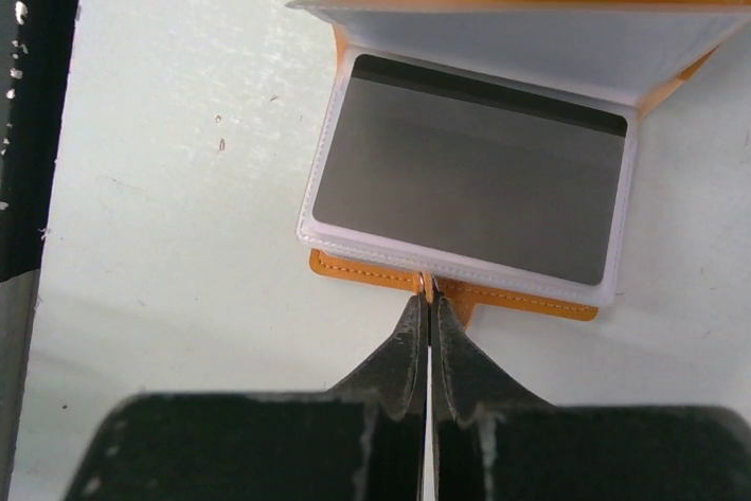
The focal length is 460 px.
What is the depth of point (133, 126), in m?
0.16
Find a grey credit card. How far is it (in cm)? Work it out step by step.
Location: (471, 166)
Edges: (333, 135), (614, 202)
Size in pixels = √((614 − 333)² + (202 − 135)²) = 289 px
Actual size ≈ 9.2 cm
Depth = focal length × actual size / size in pixels = 460 × 9.2 / 289 = 14.6 cm
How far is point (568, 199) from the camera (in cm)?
14.6
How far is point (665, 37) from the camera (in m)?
0.11
